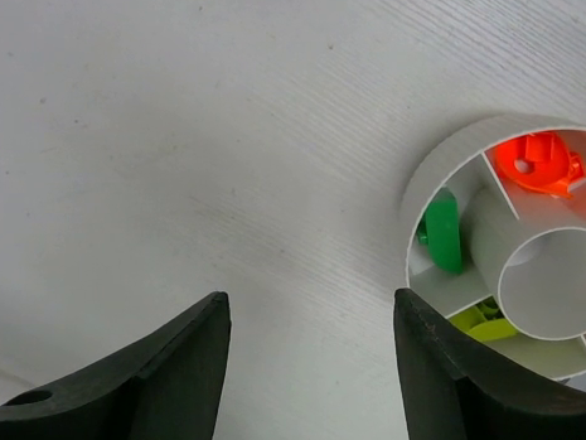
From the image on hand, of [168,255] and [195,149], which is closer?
[195,149]

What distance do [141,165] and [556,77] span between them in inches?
11.37

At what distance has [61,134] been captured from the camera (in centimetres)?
36.7

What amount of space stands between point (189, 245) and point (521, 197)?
23.6cm

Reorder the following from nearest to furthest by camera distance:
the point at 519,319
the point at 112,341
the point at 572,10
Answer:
the point at 519,319
the point at 572,10
the point at 112,341

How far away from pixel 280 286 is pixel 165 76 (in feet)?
0.561

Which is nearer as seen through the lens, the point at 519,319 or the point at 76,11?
the point at 519,319

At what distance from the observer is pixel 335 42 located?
323mm

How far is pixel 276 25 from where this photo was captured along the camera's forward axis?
1.067 ft

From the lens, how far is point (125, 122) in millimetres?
358

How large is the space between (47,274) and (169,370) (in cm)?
35.5

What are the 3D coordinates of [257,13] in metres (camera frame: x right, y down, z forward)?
(-0.022, -0.132, 0.324)

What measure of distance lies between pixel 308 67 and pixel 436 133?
96mm

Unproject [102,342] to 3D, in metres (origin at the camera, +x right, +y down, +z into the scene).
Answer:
(-0.158, 0.102, 0.421)

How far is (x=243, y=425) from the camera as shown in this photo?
432mm

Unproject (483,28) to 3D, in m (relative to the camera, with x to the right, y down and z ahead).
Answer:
(0.120, -0.121, 0.309)

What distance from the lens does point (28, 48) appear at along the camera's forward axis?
35.1cm

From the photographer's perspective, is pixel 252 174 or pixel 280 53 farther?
pixel 252 174

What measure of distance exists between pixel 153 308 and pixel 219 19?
22.3 cm

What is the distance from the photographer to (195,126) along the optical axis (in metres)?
0.353

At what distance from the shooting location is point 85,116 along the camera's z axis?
1.184 feet

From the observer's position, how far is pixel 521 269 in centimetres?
31.4

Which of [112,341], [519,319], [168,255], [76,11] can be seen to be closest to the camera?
[519,319]
